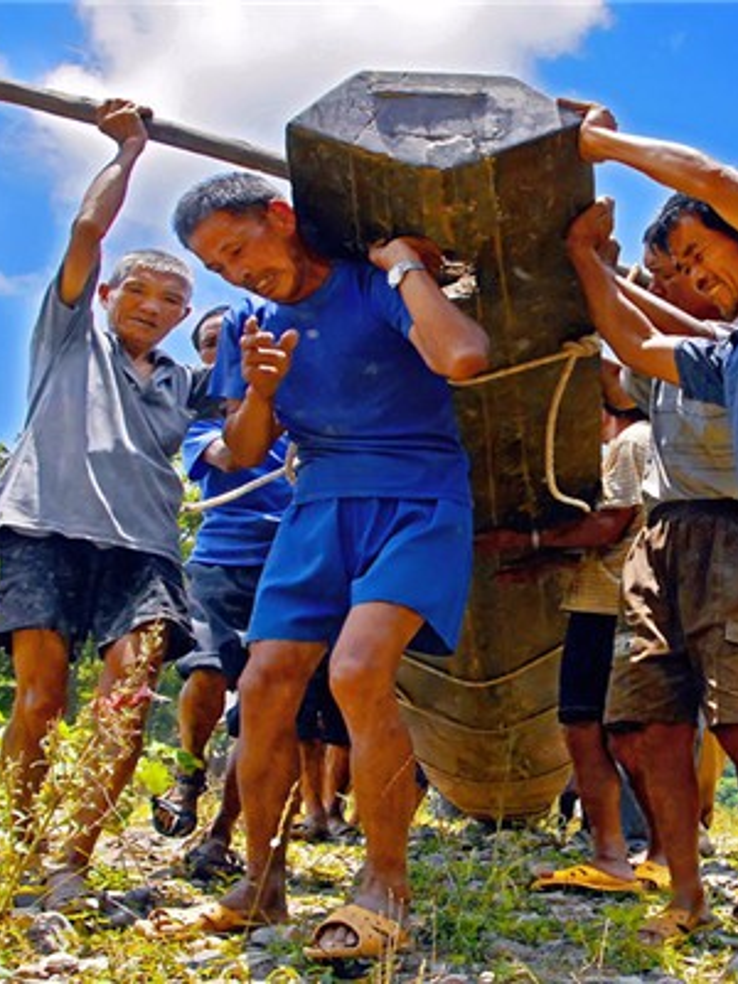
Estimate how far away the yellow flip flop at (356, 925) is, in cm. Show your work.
Edge pixels: (306, 947), (407, 942)
Real size ≈ 24.1 cm
Apparent size = sqrt((407 - 306)^2 + (947 - 942)^2) = 101 px
Focal length ≈ 1310 px
Depth = focal length * real size / apparent size = 1310 * 24.1 / 101 = 312.6 cm
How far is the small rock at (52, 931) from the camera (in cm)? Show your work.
Edge pixels: (25, 932), (73, 932)
Real size ≈ 12.1 cm
Apparent size = 73 - 25 = 48 px
Depth = focal length * real size / apparent size = 1310 * 12.1 / 48 = 330.2 cm
